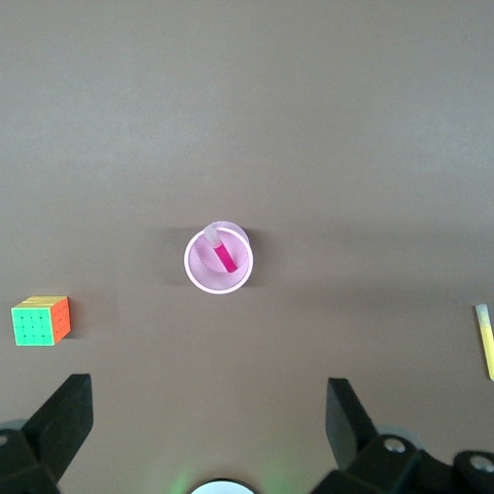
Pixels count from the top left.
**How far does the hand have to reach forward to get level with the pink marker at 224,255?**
Around 41.3 cm.

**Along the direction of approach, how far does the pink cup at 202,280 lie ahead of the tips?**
Around 38.8 cm.

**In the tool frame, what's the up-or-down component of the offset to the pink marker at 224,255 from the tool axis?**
Up: 2.0 cm.

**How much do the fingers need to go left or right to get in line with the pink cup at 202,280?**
Left: 3.5 cm.

